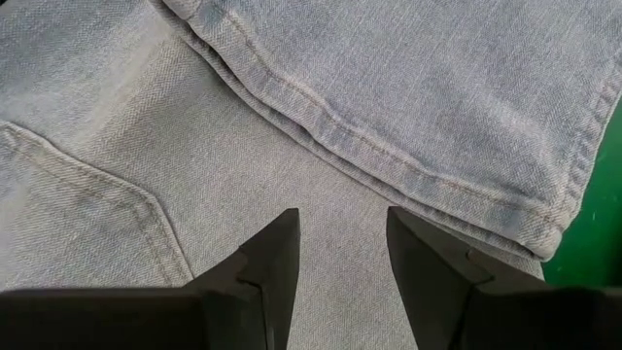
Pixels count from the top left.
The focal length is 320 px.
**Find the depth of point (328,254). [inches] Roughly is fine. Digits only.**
6

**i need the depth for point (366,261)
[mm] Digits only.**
154

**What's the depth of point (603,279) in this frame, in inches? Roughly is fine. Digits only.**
7

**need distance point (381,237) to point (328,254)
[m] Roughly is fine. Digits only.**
0.03

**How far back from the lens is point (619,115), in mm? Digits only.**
196

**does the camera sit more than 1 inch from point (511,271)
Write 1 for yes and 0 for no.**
1

